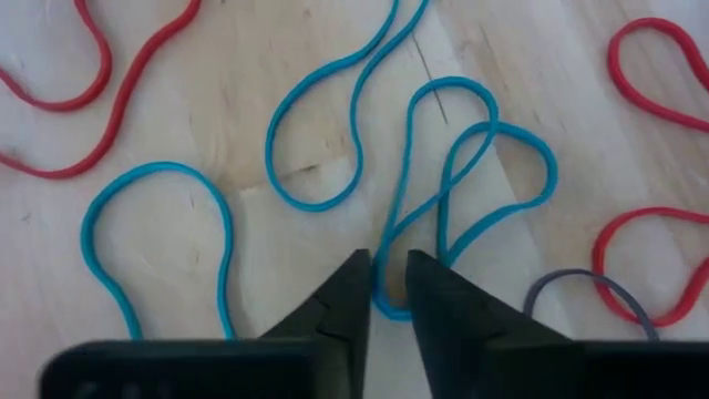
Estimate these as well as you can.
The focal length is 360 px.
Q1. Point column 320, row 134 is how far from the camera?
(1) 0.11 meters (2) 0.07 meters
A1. 1

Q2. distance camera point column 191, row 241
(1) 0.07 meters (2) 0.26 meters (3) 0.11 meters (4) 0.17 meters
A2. 3

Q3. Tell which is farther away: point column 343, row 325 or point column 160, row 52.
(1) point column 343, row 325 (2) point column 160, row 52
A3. 2

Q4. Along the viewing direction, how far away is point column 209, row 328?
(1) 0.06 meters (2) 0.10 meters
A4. 2

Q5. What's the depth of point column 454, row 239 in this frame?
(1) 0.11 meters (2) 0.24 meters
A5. 1

